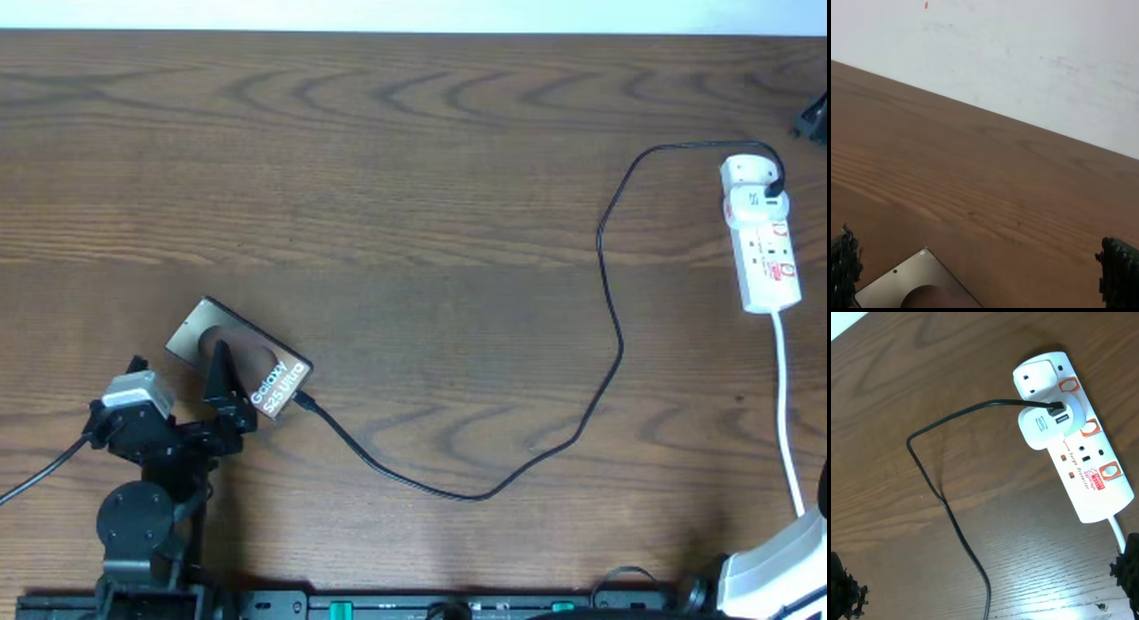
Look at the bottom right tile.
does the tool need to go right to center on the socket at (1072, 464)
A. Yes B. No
A
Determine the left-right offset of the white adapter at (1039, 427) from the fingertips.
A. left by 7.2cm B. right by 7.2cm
B
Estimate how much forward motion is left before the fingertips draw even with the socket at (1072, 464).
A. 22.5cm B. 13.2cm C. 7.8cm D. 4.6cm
A
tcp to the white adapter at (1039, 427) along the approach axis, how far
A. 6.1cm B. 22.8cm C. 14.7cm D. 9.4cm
B
